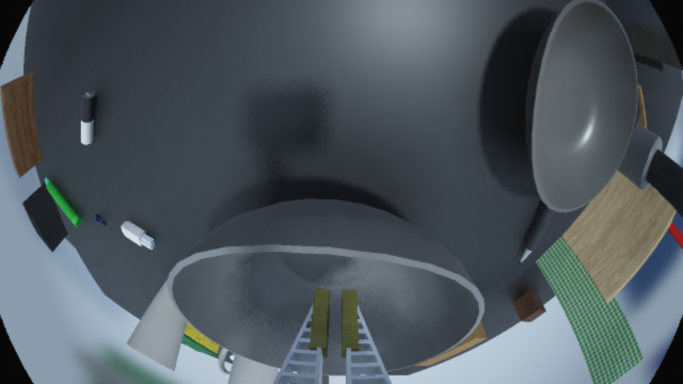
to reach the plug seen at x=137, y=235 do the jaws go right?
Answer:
No.
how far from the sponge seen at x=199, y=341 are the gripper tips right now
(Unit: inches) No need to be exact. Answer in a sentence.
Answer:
The sponge seen at x=199, y=341 sits 16 in from the gripper's fingertips.
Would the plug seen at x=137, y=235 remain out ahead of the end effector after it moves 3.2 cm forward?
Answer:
Yes.
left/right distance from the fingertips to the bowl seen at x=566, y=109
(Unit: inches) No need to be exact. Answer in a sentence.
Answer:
The left-right offset of the bowl seen at x=566, y=109 with respect to the end effector is 7 in right.
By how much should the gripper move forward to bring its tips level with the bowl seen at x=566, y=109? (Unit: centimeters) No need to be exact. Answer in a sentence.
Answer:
Only counting the approach direction, the bowl seen at x=566, y=109 is forward of the fingertip plane by 5 cm.
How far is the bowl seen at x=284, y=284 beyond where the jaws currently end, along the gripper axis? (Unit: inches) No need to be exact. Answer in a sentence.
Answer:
Measured along the approach axis, the fingertips are short of the bowl seen at x=284, y=284 by 2 in.
